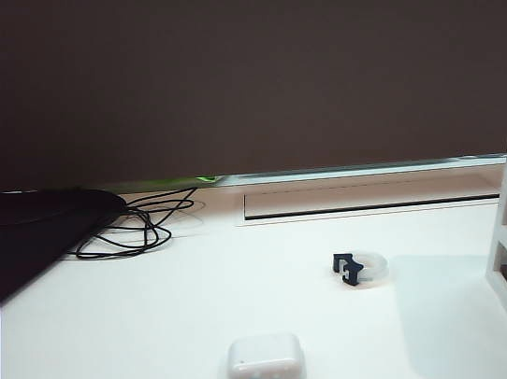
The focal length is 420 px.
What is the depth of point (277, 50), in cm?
59.3
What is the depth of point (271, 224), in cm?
55.9
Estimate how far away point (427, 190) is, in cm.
64.8
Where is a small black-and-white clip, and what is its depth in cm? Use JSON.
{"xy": [359, 269], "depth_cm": 42.6}
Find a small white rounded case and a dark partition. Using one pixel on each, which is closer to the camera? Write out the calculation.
Small white rounded case: at (267, 360), depth ≈ 30.8 cm
Dark partition: at (281, 85), depth ≈ 61.6 cm
Comparison: 30.8 < 61.6
Closer: small white rounded case
